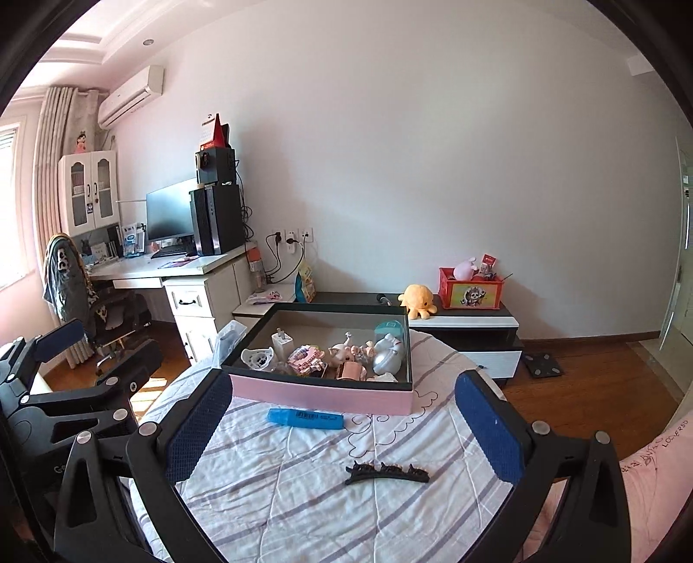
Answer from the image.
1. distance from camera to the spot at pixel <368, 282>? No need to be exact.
1.5 m
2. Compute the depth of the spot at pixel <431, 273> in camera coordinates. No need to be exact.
1.5 m
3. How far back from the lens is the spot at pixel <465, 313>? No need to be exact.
1.2 m
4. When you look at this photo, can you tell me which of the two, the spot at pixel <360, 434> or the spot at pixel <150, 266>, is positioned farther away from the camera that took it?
the spot at pixel <150, 266>
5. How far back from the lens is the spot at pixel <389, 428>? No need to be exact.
0.3 m
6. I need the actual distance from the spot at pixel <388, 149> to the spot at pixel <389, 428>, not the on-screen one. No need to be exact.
1.4 m
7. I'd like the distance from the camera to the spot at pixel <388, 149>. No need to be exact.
1.3 m
